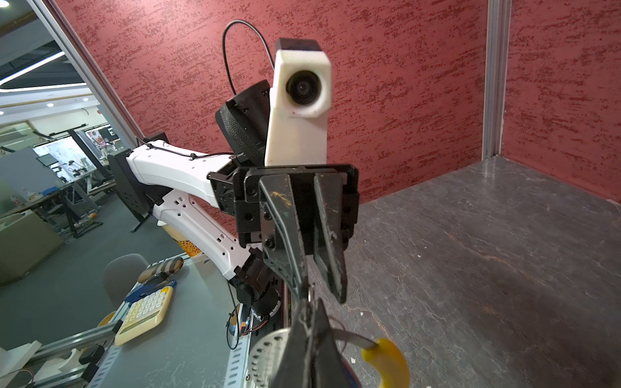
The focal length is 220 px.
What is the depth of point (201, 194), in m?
0.32
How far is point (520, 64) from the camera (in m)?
0.56
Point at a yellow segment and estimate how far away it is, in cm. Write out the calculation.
Position in the image: (395, 361)
Edges: (378, 371), (404, 357)
Apparent size = √((404 - 378)² + (371 - 357)²) = 30 px
Physical size ≈ 1.6 cm
Distance = focal length × physical size / apparent size = 220 × 1.6 / 30 = 11.7 cm
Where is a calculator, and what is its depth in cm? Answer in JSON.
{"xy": [147, 310], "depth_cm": 61.4}
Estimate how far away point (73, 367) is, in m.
0.56
